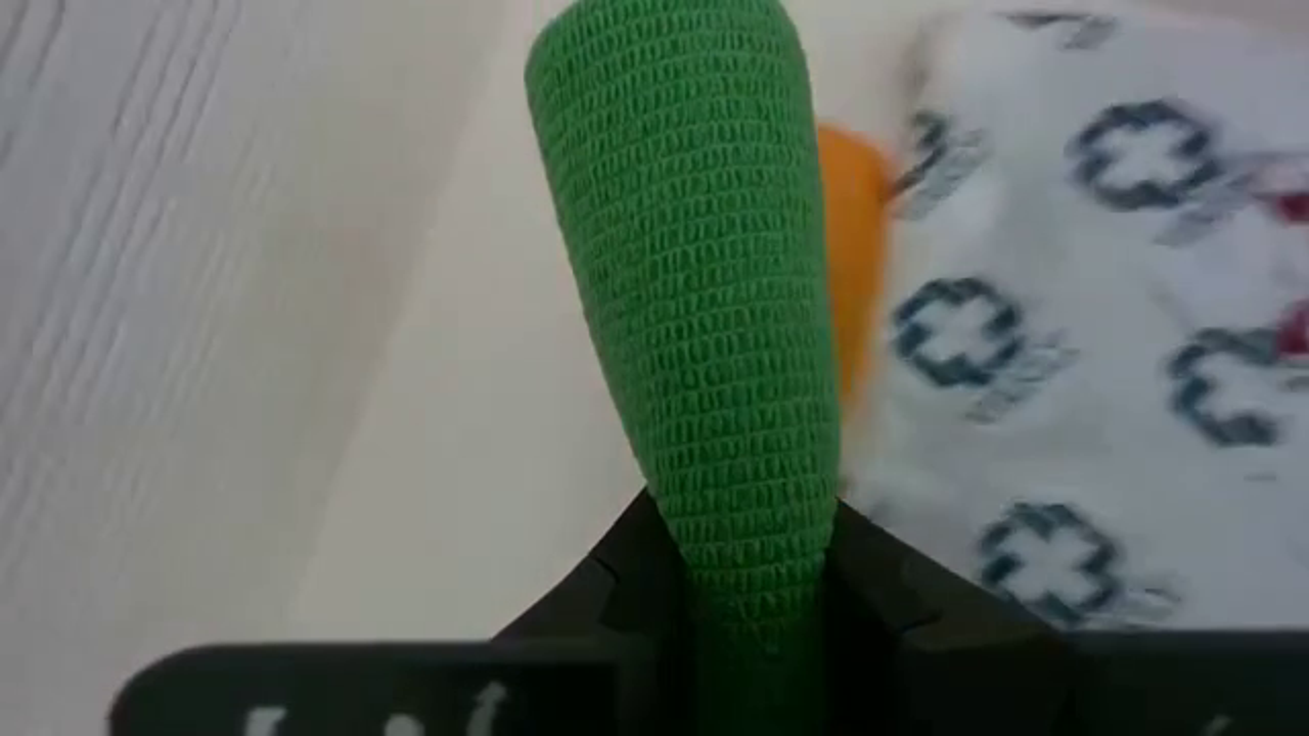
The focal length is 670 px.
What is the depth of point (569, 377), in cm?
16.0
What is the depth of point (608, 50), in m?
0.07
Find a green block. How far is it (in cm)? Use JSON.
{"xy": [696, 307], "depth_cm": 7.3}
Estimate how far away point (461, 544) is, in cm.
16.3
